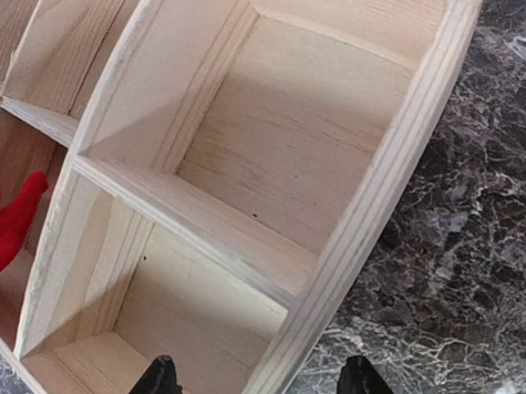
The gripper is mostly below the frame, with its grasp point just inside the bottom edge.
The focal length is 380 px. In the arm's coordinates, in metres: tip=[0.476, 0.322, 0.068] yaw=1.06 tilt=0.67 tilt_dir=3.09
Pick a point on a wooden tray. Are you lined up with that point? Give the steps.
Wooden tray: pixel (229, 131)
Going straight down, the gripper lands at: (261, 380)
Gap right in the image ≈ -0.029 m
Gap up in the image ≈ 0.071 m
Image right, in the arm's axes = (cos(yaw), sin(yaw)) = (cos(1.06), sin(1.06)) = (0.489, 0.872)
Image up, in the arm's axes = (-sin(yaw), cos(yaw)) = (-0.872, 0.489)
Move = gap right × image right + gap up × image up = -0.029 × (0.489, 0.872) + 0.071 × (-0.872, 0.489) = (-0.076, 0.009) m
New position = tip + move = (0.476, 0.322) + (-0.076, 0.009) = (0.400, 0.331) m
Length of the move = √((-0.076)² + 0.009²) = 0.077 m
Lined up (within 0.02 m)? 0.077 ≥ 0.02, so no
